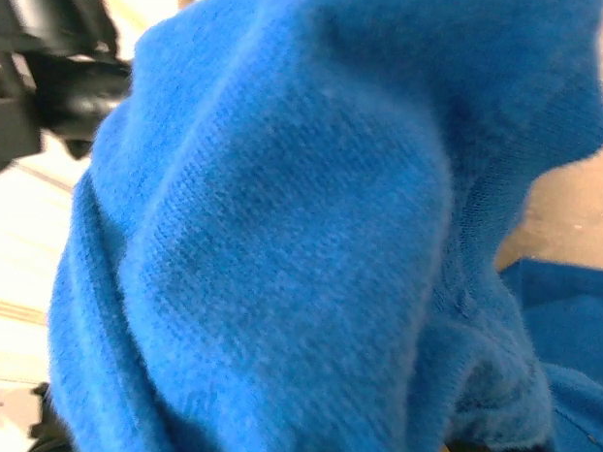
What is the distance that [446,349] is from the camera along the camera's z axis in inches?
2.58

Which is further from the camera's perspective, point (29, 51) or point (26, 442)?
point (26, 442)

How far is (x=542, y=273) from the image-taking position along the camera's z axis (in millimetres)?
277

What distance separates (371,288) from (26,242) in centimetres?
72.3

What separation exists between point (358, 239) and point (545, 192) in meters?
0.312

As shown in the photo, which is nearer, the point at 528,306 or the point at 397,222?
the point at 397,222

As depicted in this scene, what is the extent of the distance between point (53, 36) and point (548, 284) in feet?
1.184

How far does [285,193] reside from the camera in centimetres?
6.3

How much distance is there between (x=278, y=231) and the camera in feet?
0.204

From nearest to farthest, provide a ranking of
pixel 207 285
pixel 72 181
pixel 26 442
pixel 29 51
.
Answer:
1. pixel 207 285
2. pixel 29 51
3. pixel 26 442
4. pixel 72 181

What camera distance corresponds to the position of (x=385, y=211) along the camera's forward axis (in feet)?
0.204

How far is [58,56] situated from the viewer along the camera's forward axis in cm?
23.3

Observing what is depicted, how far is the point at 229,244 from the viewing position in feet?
0.201

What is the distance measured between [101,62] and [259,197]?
0.791 feet

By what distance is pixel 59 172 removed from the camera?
2.023ft

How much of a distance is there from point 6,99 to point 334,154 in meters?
0.244

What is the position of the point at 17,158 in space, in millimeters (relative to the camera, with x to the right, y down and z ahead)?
(-178, -42, 235)

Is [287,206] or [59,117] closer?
[287,206]

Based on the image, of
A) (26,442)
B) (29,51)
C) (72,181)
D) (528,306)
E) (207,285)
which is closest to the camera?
(207,285)

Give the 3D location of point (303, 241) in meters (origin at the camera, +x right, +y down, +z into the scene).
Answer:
(0.000, 0.002, 0.062)

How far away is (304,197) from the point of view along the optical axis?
0.207ft

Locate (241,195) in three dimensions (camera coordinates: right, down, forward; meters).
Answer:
(-0.010, -0.005, 0.062)
